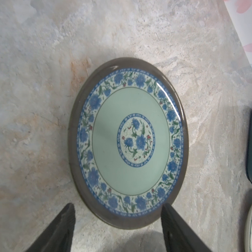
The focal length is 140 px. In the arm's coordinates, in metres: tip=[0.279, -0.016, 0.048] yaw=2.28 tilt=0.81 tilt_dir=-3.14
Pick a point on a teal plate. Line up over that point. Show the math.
Teal plate: pixel (128, 139)
Going straight down, the gripper lands at: (100, 195)
Error right in the image ≈ 0.033 m
Error up in the image ≈ 0.045 m
Image right, in the arm's axes = (cos(yaw), sin(yaw)) = (cos(2.28), sin(2.28)) = (-0.651, 0.759)
Image up, in the arm's axes = (-sin(yaw), cos(yaw)) = (-0.759, -0.651)
Move = error right · image right + error up · image up = 0.033 · (-0.651, 0.759) + 0.045 · (-0.759, -0.651) = (-0.056, -0.004) m
Goal = tip + move = (0.279, -0.016) + (-0.056, -0.004) = (0.223, -0.020) m
Distance to move = √((-0.056)² + (-0.004)²) = 0.056 m
Lined up before moving (within 0.02 m)? 0.056 ≥ 0.02, so no
